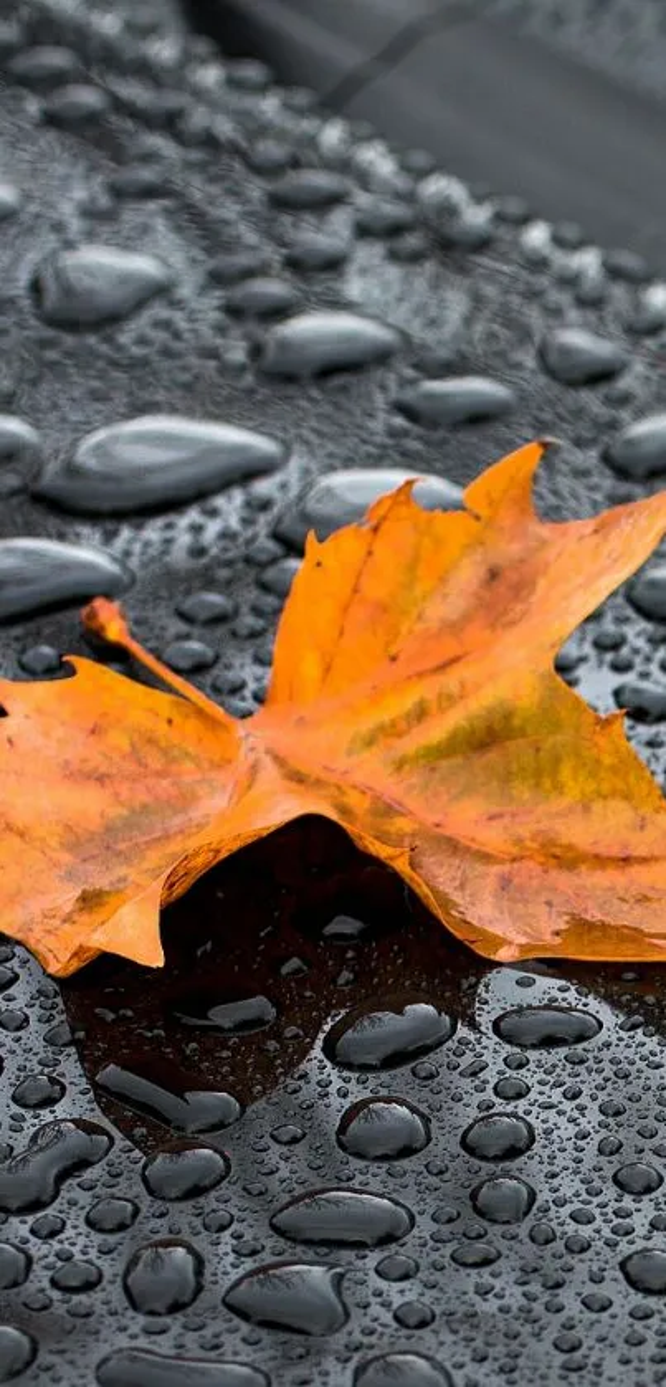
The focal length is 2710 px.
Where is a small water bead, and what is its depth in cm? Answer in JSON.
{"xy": [156, 463], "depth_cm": 30.1}
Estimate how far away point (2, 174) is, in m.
0.36
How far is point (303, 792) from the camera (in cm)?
24.5
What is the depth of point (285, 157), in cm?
37.4
